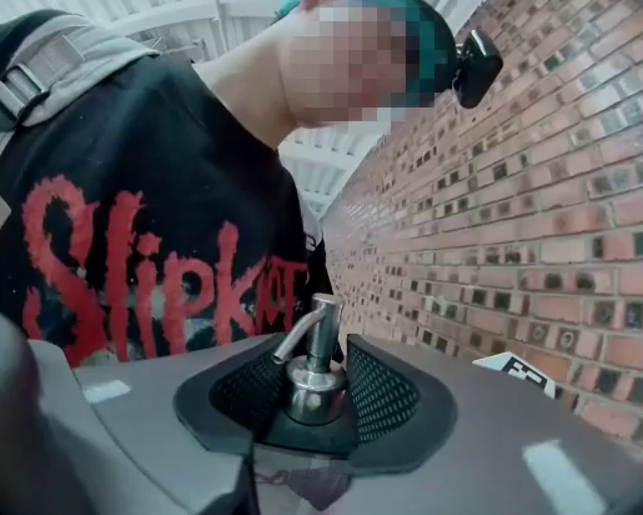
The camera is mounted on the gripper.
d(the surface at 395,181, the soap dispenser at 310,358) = 119.4 cm
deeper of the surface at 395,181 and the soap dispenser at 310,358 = the surface at 395,181
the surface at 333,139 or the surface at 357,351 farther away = the surface at 333,139
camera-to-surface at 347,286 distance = 169.2 cm
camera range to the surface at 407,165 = 93.6 cm
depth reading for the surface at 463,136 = 52.6 cm
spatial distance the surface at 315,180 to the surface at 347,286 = 255.9 cm
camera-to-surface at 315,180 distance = 350.2 cm
